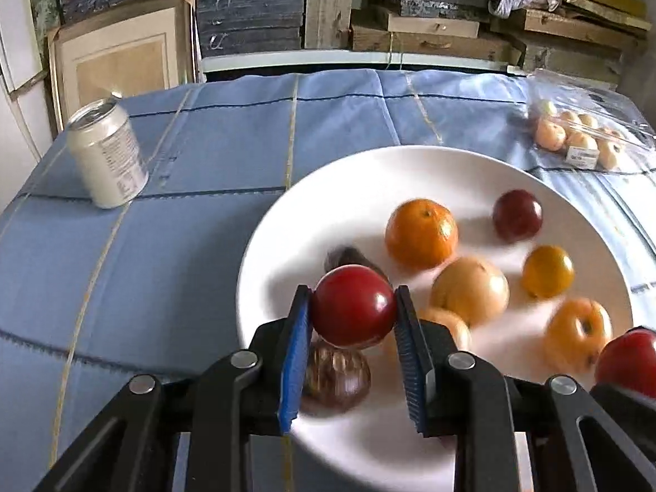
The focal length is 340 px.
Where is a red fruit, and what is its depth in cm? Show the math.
Position in the image: (355, 313)
Endpoints: (311, 306), (395, 306)
Size in the image = 395 - 311 = 84 px
True size ≈ 2.8 cm
Distance from the camera = focal length * true size / size in the image = 340 * 2.8 / 84 = 11.3 cm
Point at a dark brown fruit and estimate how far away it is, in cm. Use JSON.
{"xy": [336, 378], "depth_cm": 14.3}
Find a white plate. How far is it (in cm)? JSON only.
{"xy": [568, 230], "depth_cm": 23.0}
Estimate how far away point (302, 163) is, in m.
0.316
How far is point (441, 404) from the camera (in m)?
0.068
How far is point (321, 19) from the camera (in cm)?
106.6
